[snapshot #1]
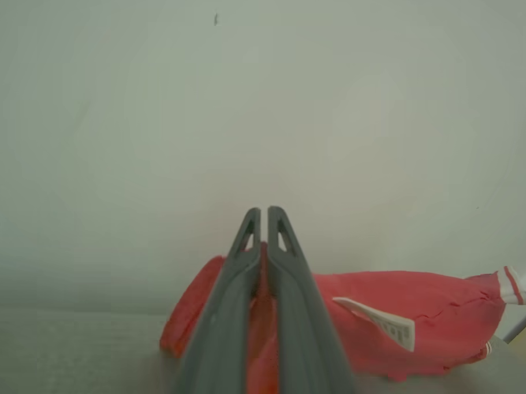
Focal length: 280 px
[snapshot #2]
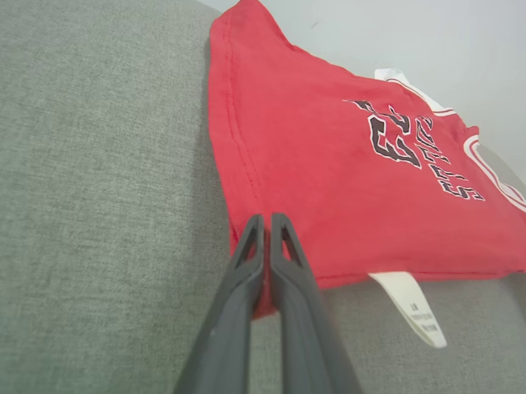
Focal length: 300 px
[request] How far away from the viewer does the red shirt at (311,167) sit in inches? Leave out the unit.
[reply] 8
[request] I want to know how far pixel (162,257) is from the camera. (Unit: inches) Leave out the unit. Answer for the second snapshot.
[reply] 5
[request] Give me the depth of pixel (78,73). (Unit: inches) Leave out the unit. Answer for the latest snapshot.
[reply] 6
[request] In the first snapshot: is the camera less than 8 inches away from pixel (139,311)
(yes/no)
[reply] no
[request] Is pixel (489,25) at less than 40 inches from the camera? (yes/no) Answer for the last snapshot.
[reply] yes
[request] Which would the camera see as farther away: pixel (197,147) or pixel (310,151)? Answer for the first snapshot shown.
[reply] pixel (310,151)
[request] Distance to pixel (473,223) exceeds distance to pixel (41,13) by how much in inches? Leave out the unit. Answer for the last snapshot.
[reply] 2
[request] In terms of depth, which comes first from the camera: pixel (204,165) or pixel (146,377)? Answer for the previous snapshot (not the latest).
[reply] pixel (146,377)
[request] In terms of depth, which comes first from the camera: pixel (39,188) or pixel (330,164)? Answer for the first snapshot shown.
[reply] pixel (39,188)
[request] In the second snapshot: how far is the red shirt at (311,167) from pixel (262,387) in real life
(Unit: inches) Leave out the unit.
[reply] 5
